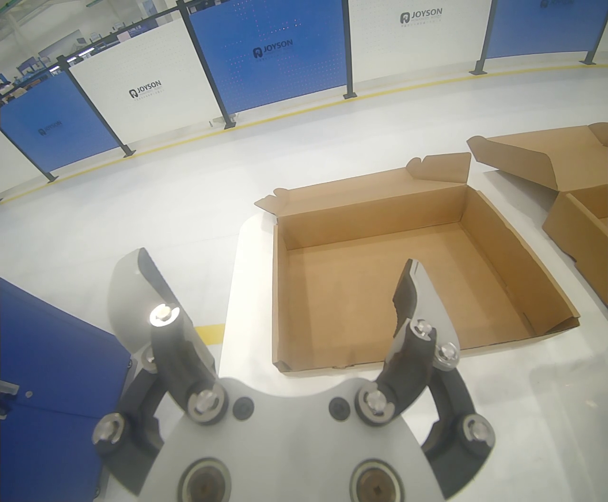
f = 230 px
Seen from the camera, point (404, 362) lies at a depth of 7 cm.
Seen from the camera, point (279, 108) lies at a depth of 289 cm.
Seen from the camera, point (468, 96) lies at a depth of 216 cm.
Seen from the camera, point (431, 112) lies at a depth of 209 cm.
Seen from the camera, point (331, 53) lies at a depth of 238 cm.
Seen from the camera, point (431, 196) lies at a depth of 36 cm.
